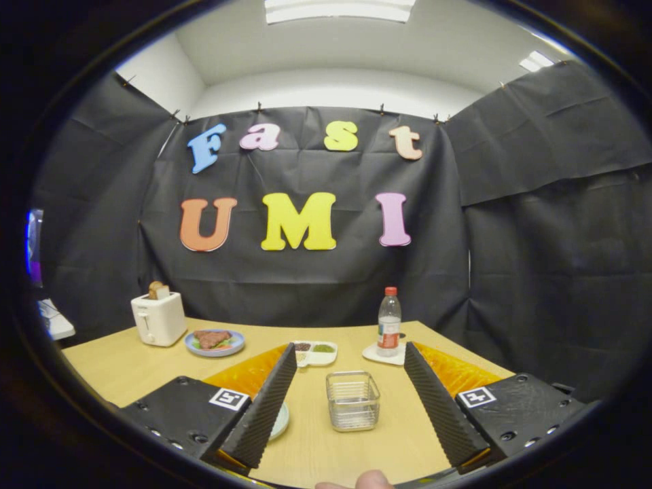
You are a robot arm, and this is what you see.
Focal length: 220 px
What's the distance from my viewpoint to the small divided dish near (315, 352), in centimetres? roughly 53.4 cm
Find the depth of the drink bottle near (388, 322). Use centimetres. roughly 50.4 cm
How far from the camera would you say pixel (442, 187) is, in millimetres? roughly 1039 mm
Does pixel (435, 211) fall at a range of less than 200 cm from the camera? yes
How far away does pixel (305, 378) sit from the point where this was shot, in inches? roughly 16.1 in
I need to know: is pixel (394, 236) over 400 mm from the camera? yes
